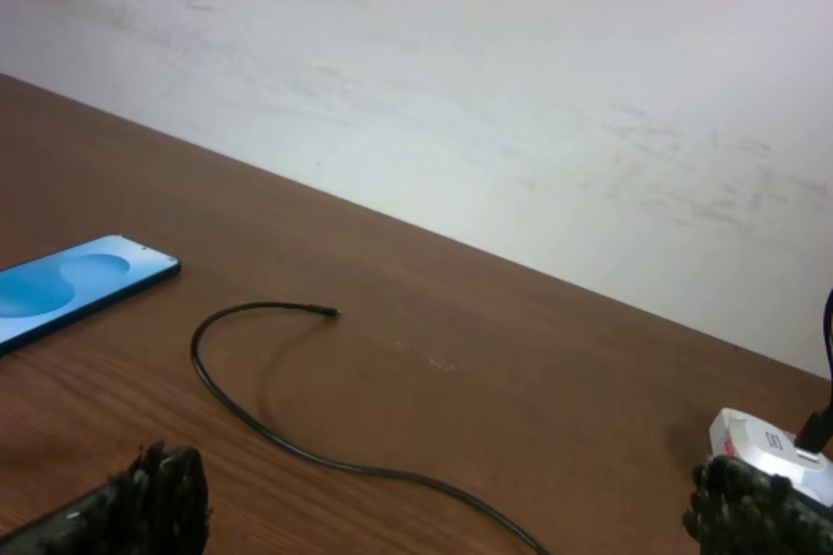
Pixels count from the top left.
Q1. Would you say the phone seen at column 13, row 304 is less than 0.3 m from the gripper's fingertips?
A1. no

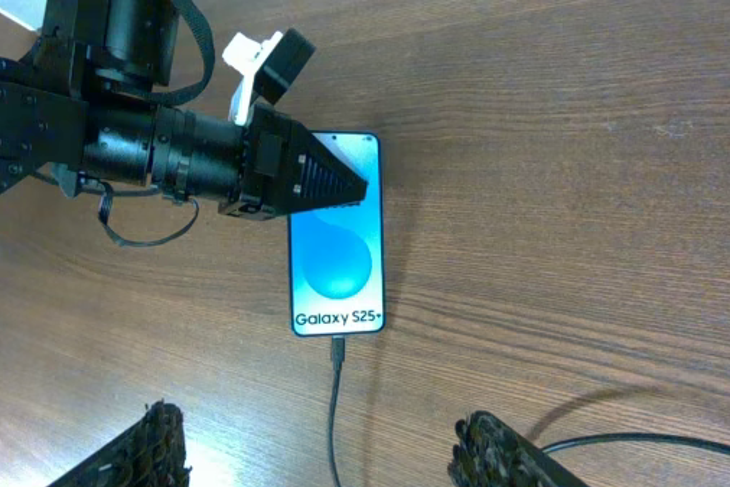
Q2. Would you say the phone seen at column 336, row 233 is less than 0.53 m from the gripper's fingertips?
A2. yes

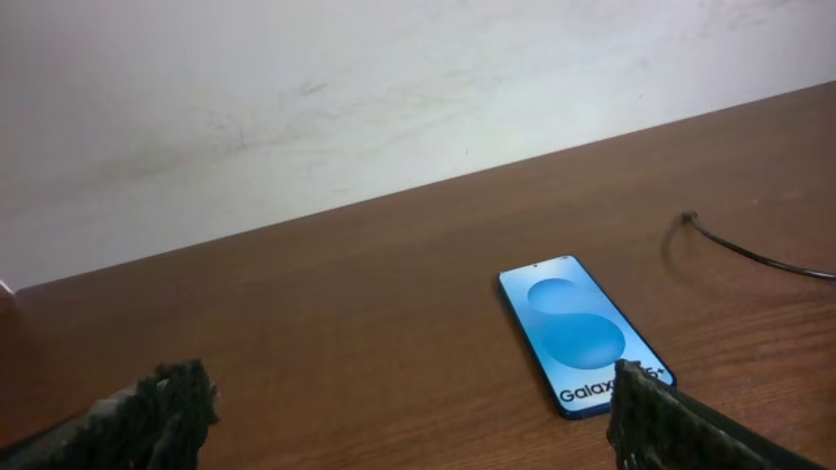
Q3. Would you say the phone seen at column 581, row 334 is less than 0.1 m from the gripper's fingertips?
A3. no

